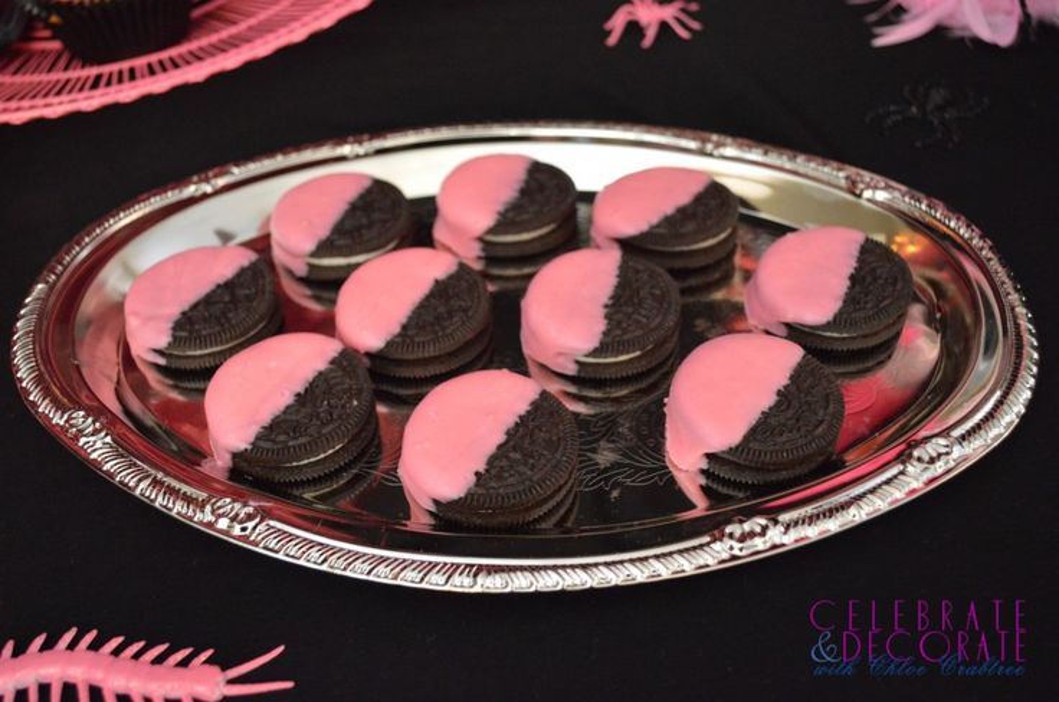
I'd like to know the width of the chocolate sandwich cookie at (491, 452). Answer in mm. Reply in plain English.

The width across the chocolate sandwich cookie at (491, 452) works out to 46 millimeters.

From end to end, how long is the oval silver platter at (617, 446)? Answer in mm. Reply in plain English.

In the real world, the longest dimension of the oval silver platter at (617, 446) is about 291 millimeters.

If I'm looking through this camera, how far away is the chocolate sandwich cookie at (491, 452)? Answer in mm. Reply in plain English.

The chocolate sandwich cookie at (491, 452) appears at a camera distance of 409 millimeters.

